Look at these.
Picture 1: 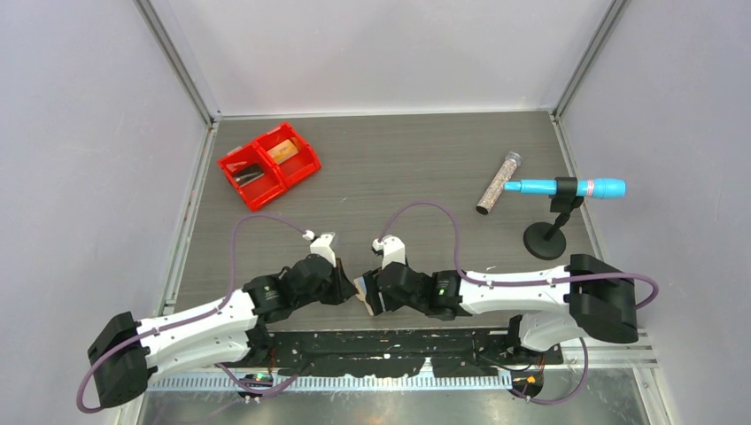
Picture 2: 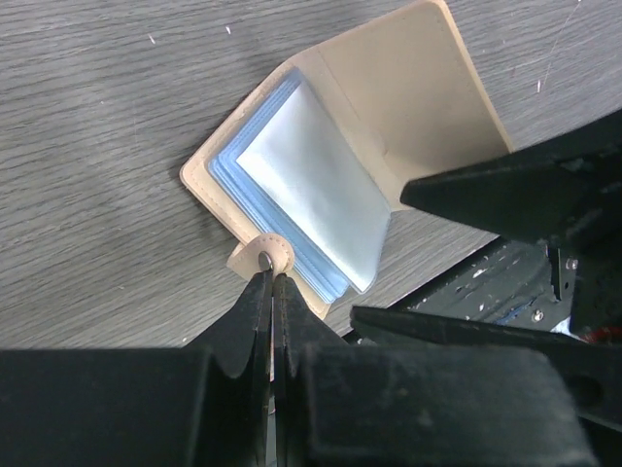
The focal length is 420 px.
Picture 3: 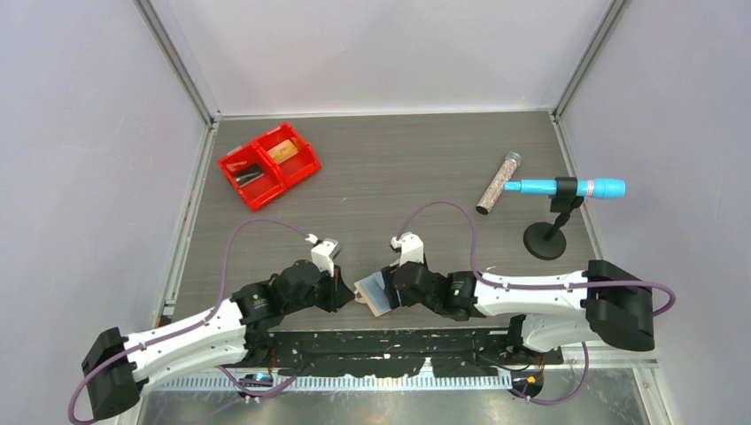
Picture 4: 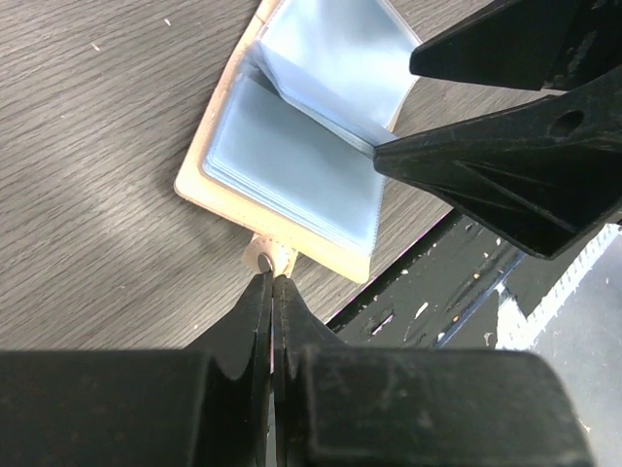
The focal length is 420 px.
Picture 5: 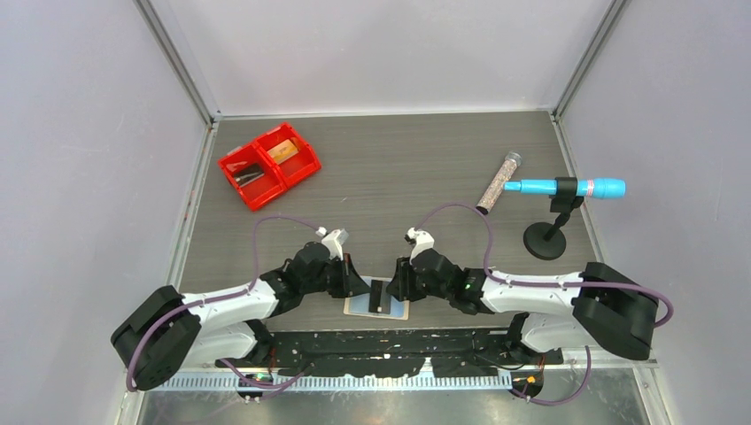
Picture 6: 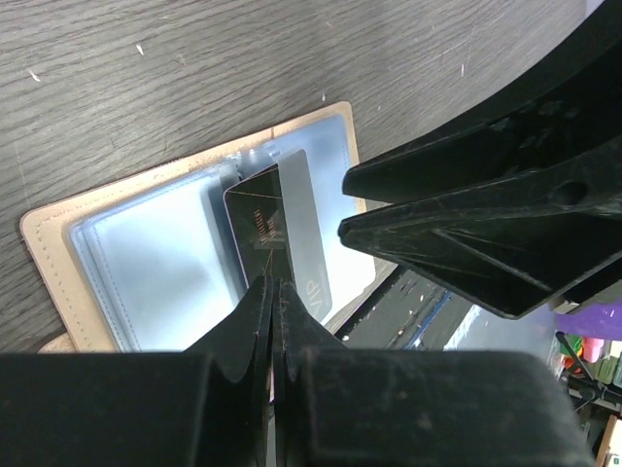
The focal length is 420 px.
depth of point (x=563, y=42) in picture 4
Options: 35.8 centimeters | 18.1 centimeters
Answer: 18.1 centimeters
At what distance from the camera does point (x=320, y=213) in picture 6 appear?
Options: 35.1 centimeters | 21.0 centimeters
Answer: 21.0 centimeters
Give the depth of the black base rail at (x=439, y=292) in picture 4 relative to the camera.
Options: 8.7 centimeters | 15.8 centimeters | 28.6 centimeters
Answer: 28.6 centimeters
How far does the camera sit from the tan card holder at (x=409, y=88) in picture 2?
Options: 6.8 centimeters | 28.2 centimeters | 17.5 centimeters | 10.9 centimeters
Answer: 17.5 centimeters
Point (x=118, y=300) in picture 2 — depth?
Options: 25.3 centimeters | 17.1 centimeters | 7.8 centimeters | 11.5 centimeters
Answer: 17.1 centimeters
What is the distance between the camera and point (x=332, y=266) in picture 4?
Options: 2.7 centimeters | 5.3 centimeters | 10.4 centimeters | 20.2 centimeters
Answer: 20.2 centimeters
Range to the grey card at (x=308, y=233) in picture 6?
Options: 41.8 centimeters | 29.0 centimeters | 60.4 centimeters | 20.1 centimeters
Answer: 20.1 centimeters
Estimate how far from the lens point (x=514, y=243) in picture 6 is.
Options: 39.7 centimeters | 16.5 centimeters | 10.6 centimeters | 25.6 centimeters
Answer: 16.5 centimeters
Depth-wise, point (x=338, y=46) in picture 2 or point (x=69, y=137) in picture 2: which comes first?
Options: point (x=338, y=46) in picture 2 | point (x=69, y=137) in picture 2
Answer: point (x=69, y=137) in picture 2
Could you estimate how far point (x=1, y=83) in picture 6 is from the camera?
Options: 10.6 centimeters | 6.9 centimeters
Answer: 10.6 centimeters
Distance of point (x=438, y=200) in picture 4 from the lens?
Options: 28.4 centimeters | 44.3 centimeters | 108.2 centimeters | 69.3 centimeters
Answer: 28.4 centimeters
